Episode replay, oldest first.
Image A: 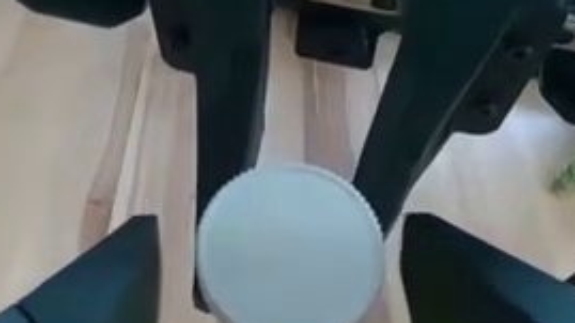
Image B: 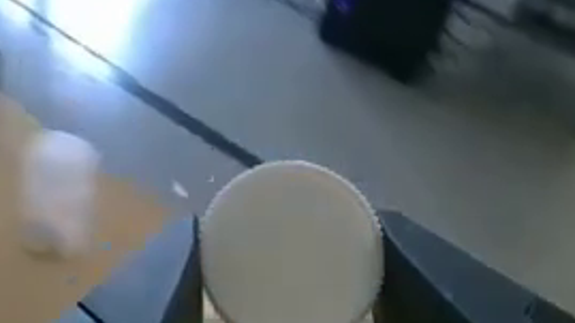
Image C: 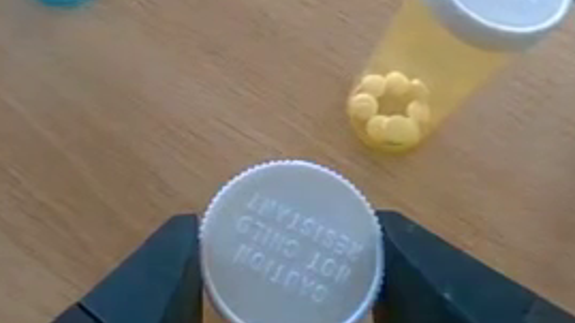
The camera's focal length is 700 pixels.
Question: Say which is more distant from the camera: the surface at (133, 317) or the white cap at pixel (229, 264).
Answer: the white cap at pixel (229, 264)

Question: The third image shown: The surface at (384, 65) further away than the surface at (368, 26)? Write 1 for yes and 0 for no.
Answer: 0

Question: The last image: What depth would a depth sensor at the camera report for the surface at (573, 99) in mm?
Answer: 195mm

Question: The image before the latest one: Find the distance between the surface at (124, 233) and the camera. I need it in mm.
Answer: 393mm

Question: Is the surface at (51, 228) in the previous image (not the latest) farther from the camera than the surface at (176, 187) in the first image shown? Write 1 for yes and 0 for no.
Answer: 0

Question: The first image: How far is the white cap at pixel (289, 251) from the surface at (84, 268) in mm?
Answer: 29mm

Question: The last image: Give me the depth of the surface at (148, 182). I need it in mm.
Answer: 161mm

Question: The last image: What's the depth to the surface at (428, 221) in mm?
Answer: 173mm

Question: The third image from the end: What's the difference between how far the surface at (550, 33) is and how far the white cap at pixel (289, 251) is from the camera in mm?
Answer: 63mm

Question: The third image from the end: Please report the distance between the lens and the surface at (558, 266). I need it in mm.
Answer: 512mm

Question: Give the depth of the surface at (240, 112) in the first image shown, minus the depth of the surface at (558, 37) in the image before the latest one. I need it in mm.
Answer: -2765mm

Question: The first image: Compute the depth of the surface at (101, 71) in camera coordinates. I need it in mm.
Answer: 457mm

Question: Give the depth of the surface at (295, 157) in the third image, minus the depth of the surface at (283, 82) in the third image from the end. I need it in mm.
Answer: -351mm

